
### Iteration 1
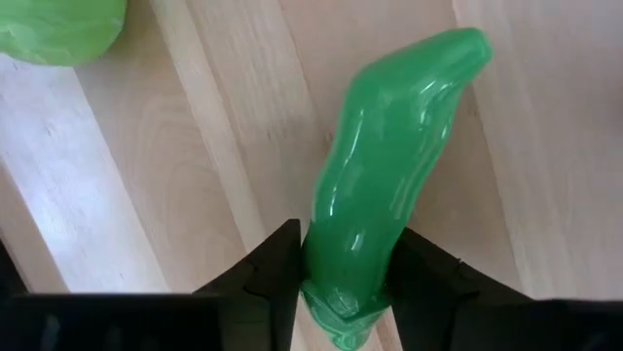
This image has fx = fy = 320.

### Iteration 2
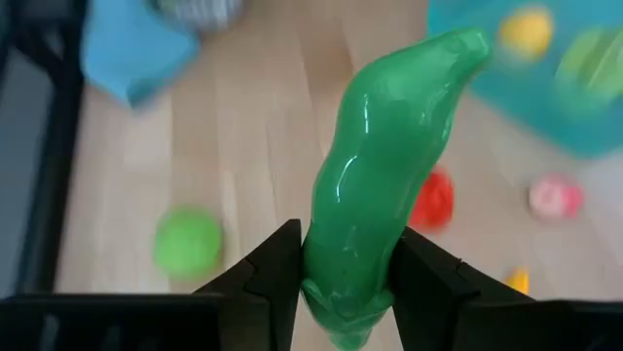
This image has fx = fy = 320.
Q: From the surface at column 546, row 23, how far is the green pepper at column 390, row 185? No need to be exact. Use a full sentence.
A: In the real scene, the surface at column 546, row 23 and the green pepper at column 390, row 185 are separated by 29 centimeters, point to point.
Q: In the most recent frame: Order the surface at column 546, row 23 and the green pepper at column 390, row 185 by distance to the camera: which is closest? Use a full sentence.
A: The nearer to the camera, of the surface at column 546, row 23 and the green pepper at column 390, row 185, is the green pepper at column 390, row 185.
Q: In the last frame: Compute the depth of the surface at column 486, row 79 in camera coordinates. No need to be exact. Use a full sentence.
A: The distance between the lens and the surface at column 486, row 79 is 26 centimeters.
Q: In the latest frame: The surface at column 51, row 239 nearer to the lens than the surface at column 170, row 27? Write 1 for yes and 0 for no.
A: 1
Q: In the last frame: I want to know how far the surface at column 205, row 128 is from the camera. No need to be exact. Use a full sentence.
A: The z-distance from the camera to the surface at column 205, row 128 is 31 centimeters.
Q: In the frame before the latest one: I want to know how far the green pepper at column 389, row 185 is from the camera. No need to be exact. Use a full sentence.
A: From where the picture was taken, the green pepper at column 389, row 185 is about 8 centimeters away.
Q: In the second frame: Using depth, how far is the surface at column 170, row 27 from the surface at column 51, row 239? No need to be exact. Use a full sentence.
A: Taking depth into account, the surface at column 170, row 27 and the surface at column 51, row 239 are 24 centimeters apart.
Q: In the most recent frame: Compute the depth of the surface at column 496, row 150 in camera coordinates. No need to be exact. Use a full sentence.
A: The distance from the camera to the surface at column 496, row 150 is 27 centimeters.
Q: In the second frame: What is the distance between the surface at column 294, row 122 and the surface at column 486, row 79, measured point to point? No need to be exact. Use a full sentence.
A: From the surface at column 294, row 122 to the surface at column 486, row 79 it is 17 centimeters.
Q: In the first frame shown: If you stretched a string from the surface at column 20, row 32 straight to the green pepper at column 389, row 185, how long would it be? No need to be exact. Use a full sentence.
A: Measured point to point, the surface at column 20, row 32 and the green pepper at column 389, row 185 are 11 centimeters apart.
